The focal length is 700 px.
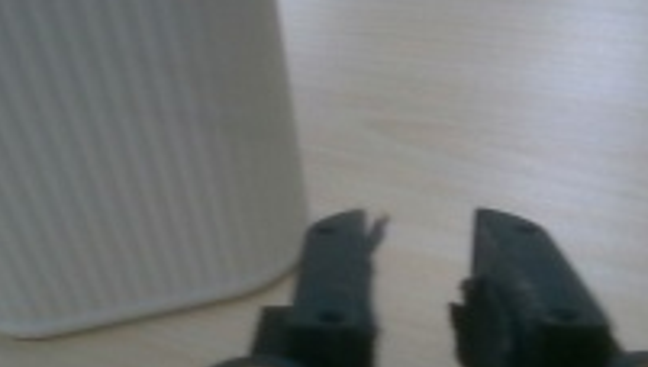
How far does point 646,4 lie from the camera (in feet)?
1.10

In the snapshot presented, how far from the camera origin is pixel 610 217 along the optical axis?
209mm

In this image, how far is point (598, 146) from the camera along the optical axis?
0.791ft

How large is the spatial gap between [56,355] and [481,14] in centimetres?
25.1

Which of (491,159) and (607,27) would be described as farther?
(607,27)

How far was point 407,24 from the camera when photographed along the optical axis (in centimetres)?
34.5

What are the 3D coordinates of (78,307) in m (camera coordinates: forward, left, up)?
(0.194, 0.067, -0.034)

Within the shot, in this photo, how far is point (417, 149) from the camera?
252 mm

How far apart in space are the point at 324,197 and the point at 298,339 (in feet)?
0.53

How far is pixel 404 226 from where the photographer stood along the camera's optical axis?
21.6 centimetres

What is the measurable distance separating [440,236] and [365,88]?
0.10 metres

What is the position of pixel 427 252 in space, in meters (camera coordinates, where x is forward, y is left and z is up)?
(0.206, -0.031, -0.021)

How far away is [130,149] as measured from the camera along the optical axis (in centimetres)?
18.0

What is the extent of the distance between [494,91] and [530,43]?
47 millimetres

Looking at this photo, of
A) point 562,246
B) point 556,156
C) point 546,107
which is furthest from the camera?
point 546,107

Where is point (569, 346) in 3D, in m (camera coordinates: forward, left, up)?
(0.073, -0.026, -0.017)

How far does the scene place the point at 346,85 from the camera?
0.30 m

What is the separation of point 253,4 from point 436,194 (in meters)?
0.09

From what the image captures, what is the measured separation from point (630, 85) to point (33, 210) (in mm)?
220

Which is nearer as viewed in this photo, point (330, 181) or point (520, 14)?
point (330, 181)

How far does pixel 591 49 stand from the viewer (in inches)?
11.90

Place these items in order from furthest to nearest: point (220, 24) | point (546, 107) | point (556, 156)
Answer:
1. point (546, 107)
2. point (556, 156)
3. point (220, 24)

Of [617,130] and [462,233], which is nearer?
[462,233]
